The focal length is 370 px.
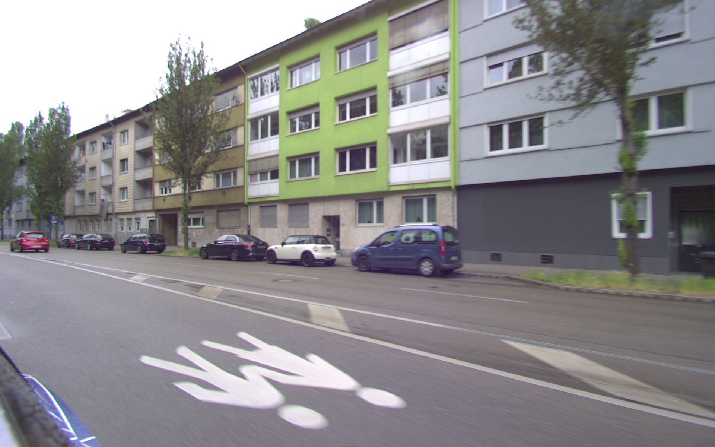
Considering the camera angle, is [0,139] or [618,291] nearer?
[618,291]

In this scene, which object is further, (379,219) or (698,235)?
(379,219)

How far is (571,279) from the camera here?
10829 mm

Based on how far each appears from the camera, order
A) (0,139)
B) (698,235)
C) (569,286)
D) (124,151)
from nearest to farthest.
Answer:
(569,286)
(698,235)
(124,151)
(0,139)

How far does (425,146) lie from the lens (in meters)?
19.2

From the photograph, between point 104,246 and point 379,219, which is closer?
point 379,219

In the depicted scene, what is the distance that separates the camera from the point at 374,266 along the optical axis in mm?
14080

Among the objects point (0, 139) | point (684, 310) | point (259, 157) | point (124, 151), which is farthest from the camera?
point (0, 139)

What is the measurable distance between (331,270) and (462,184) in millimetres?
6863

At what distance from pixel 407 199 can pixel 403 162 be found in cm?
223

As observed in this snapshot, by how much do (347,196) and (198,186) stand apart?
1083 cm

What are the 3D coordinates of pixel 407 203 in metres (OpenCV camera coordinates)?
(2.86, -0.95, 19.10)

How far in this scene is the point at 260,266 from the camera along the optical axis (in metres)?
18.5

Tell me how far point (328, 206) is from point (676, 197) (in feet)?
50.9

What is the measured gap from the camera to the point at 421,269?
1286 centimetres

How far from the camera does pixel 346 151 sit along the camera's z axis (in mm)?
20828

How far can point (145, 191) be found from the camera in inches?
1499

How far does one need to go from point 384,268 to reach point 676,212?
1040cm

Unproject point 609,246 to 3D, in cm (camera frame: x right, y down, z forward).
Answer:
(924, 83, 1335)

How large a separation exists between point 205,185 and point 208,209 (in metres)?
1.86

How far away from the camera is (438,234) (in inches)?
498

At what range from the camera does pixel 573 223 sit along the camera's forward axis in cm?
1412

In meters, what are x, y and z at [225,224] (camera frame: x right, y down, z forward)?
(-9.76, 0.17, 28.56)
